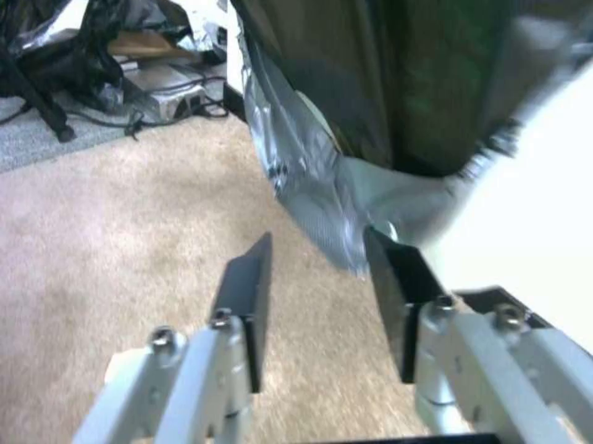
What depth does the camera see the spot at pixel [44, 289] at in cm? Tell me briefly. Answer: Looks like 42.0 cm.
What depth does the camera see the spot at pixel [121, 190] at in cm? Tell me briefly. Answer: Looks like 57.0 cm.
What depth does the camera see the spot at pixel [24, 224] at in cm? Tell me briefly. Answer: Looks like 48.5 cm.
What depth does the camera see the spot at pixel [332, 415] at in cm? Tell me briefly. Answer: Looks like 35.4 cm.
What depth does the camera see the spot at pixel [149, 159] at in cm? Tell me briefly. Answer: Looks like 64.4 cm.
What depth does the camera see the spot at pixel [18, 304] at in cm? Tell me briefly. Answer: Looks like 40.2 cm.
